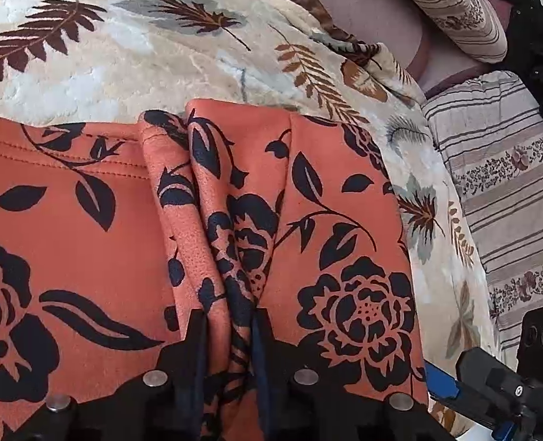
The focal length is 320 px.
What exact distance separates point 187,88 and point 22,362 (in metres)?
0.212

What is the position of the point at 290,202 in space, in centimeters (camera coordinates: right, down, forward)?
(1.0, -0.9, 15.4)

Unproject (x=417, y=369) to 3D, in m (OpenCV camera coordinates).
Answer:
(0.085, 0.080, 0.148)

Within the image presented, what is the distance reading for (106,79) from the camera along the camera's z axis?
17.8cm

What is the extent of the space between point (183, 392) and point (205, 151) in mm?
103

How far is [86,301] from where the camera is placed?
0.323 ft

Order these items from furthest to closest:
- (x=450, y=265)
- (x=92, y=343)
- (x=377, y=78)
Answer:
(x=377, y=78) > (x=450, y=265) > (x=92, y=343)

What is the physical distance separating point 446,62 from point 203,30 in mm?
705

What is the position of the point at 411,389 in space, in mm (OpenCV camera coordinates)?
(80, 89, 141)

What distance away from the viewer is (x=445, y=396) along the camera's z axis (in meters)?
0.186

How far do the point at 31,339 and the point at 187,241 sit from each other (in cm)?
7.1

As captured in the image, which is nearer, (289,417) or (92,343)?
(289,417)

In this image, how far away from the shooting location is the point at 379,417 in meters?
0.065

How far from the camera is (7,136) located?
0.100 meters

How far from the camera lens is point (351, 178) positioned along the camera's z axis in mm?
180

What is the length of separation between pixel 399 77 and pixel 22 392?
0.722 metres

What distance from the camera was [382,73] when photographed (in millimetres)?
552

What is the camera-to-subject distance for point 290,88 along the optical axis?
31.4 centimetres

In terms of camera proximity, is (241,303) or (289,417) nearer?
(289,417)

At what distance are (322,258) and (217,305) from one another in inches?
2.34

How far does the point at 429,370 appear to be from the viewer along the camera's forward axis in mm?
195

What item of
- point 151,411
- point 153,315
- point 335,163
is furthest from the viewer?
point 335,163

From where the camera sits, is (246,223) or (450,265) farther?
(450,265)
